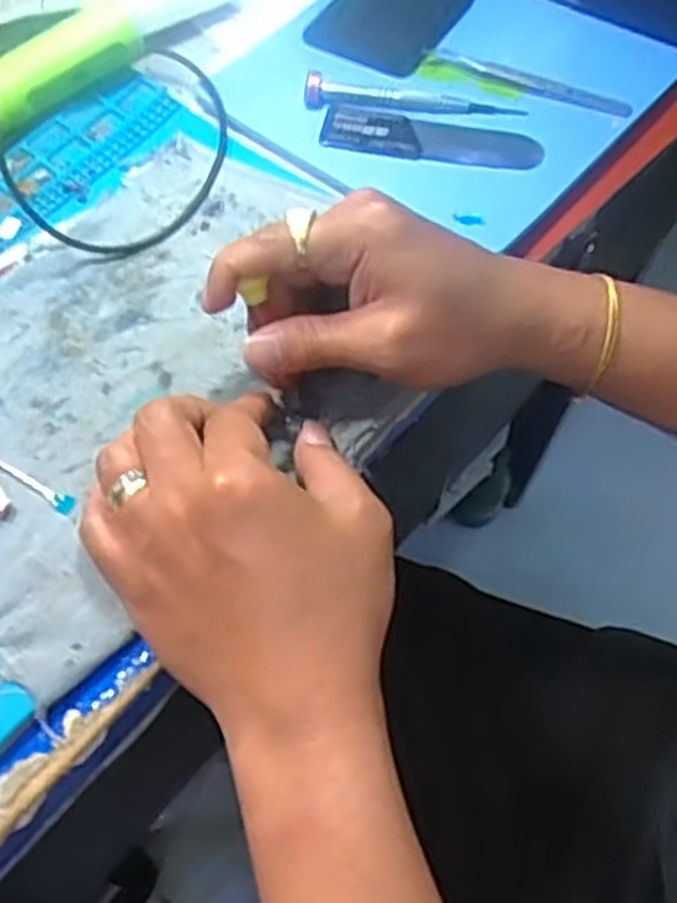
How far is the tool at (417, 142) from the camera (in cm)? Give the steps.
Edge pixels: (322, 124), (542, 158)
Real span across the view ≈ 12.3 cm
Span in the image = √((542 − 322)² + (158 − 124)²) = 223 px
Focal length ≈ 830 px
Distance from the camera = focal length × real span ÷ span in the image = 830 × 12.3 ÷ 223 = 45.8 cm
